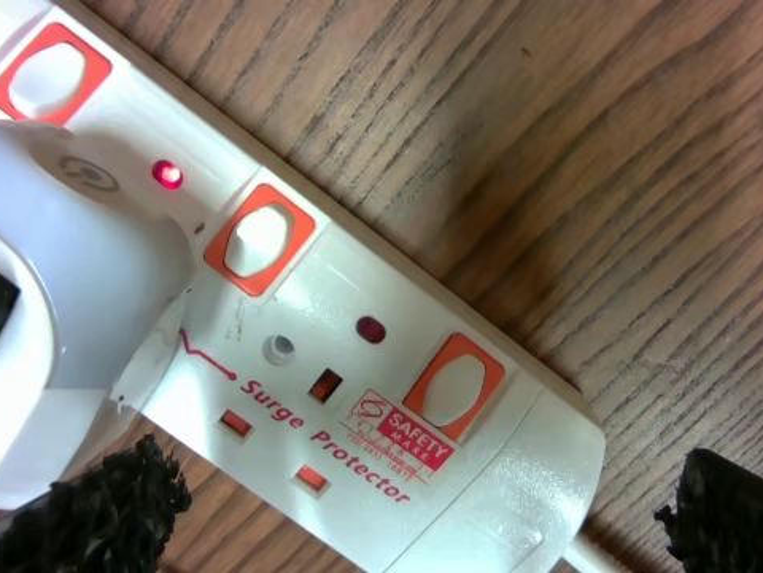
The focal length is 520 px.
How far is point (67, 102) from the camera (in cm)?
10.8
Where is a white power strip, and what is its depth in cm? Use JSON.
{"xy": [348, 390], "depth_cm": 11.8}
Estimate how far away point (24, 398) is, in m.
0.085
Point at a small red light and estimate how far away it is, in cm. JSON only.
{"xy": [169, 175], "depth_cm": 11.0}
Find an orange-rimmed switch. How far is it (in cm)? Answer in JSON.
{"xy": [455, 387], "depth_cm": 11.8}
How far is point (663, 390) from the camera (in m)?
0.139
